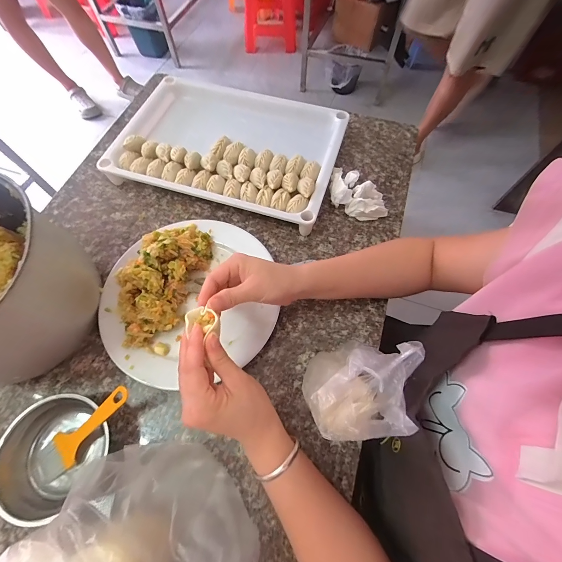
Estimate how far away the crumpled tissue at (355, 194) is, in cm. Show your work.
Endpoints: (331, 175), (386, 216)
Actual size ≈ 11.5 cm
Size in pixels = √((386 − 331)² + (216 − 175)²) = 69 px
Focal length ≈ 280 px
Distance = focal length × actual size ÷ size in pixels = 280 × 11.5 ÷ 69 = 46.7 cm
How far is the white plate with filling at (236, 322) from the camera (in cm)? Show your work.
Endpoints: (98, 307), (280, 308)
Actual size ≈ 25.1 cm
Size in pixels = √((280 − 98)² + (308 − 307)²) = 182 px
Distance = focal length × actual size ÷ size in pixels = 280 × 25.1 ÷ 182 = 38.6 cm
